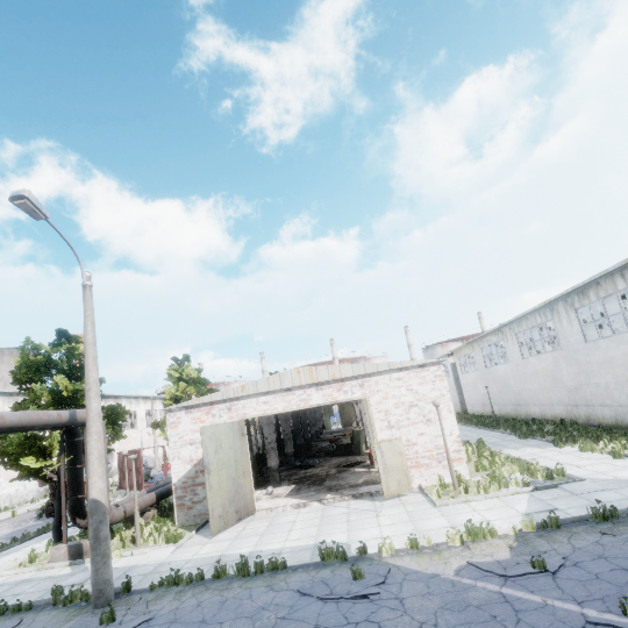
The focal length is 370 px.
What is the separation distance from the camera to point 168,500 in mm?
21343

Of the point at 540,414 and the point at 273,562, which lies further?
the point at 540,414

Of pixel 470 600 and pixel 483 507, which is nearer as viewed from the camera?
pixel 470 600

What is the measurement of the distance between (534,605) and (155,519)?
16.5m

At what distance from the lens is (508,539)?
8.77 metres

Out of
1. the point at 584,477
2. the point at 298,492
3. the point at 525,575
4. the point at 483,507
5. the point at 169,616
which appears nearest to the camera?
the point at 525,575

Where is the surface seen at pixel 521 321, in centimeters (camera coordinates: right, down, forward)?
(1586, 74, 2825)

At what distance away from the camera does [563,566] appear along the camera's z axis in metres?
7.10

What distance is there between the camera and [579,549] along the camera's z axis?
7670mm

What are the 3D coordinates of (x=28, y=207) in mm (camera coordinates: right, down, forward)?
(-7138, -2600, 9544)

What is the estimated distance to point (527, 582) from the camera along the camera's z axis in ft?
22.3

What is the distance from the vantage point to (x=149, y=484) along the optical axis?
101 feet

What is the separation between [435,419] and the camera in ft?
51.3

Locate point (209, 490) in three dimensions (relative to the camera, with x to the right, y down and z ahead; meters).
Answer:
(-3.83, 6.56, 13.40)

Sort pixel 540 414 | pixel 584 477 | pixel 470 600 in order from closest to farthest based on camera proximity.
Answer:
pixel 470 600, pixel 584 477, pixel 540 414

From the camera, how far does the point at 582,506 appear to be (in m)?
10.0

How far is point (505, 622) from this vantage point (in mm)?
5743

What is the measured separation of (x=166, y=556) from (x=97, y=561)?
3.27m

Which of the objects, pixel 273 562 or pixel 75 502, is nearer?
pixel 273 562

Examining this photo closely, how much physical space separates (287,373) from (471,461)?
10456 mm

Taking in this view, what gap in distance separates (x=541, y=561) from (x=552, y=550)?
1139mm

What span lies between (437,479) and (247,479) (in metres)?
7.84

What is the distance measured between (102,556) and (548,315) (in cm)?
2669
